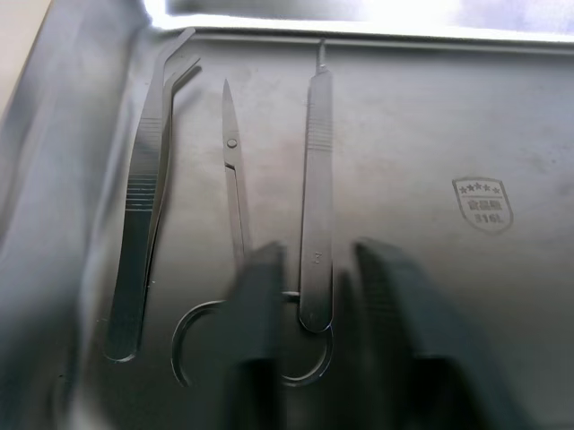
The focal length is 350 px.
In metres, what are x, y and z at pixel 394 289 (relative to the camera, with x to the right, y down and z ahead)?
(0.023, 0.016, 0.075)

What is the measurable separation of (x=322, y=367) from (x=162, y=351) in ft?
0.147

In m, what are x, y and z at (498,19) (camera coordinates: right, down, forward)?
(0.104, -0.096, 0.171)

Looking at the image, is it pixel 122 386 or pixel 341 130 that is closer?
pixel 122 386

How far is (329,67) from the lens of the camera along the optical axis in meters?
0.149

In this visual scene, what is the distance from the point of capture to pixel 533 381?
98 millimetres

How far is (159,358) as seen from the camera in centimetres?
9.7

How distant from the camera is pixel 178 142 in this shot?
0.128 meters

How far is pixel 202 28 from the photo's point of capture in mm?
156

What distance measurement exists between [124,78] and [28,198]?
0.201ft

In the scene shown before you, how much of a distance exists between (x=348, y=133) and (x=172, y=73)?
75 mm

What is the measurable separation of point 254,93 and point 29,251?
0.310 feet

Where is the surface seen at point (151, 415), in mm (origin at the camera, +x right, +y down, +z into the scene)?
(-36, 53, 91)

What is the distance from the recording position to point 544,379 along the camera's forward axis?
0.324ft

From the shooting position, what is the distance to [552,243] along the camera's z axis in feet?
0.388

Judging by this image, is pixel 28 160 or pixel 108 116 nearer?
pixel 28 160

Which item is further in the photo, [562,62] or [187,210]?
[562,62]

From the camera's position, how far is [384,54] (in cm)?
15.6

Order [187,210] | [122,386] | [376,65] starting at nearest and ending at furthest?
[122,386] < [187,210] < [376,65]

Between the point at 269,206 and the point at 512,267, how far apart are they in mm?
82

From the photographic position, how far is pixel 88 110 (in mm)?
119

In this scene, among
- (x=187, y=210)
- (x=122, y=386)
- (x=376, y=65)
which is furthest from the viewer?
(x=376, y=65)

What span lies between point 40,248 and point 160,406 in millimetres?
55
